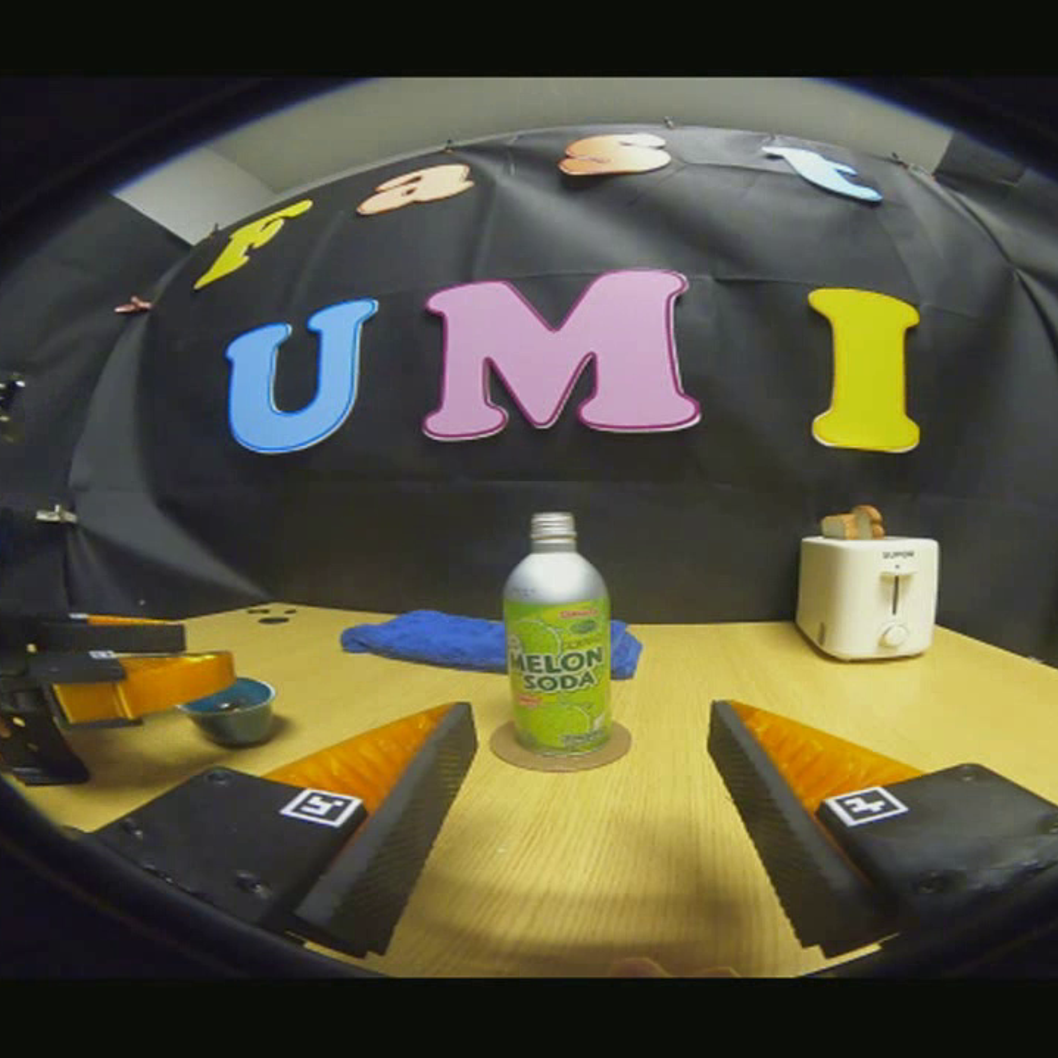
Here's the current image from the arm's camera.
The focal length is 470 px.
### Would a ruler show the green melon soda bottle as wider than 4 inches?
Nope

### Estimate the distance from the camera to the green melon soda bottle.
About 11.1 inches

